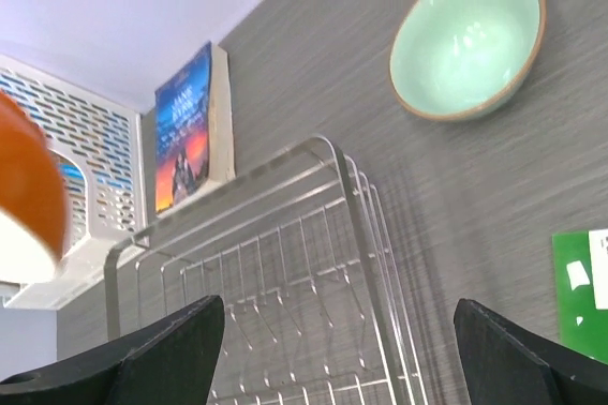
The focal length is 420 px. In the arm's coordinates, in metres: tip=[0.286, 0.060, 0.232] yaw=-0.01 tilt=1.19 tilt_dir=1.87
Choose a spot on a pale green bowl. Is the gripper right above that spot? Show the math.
Pale green bowl: pixel (463, 54)
Spot straight below the gripper: (513, 329)
Offset right in the image: about -0.011 m
Offset up in the image: about 0.225 m
Image right, in the arm's axes = (cos(yaw), sin(yaw)) = (cos(-0.01), sin(-0.01)) = (1.000, -0.010)
Image up, in the arm's axes = (-sin(yaw), cos(yaw)) = (0.010, 1.000)
Move = offset right * image right + offset up * image up = -0.011 * (1.000, -0.010) + 0.225 * (0.010, 1.000) = (-0.009, 0.225) m
Target = tip + move = (0.286, 0.060) + (-0.009, 0.225) = (0.277, 0.285) m
Length of the move = sqrt((-0.009)^2 + 0.225^2) = 0.225 m
Lined up (within 0.02 m)? 0.225 >= 0.02, so no
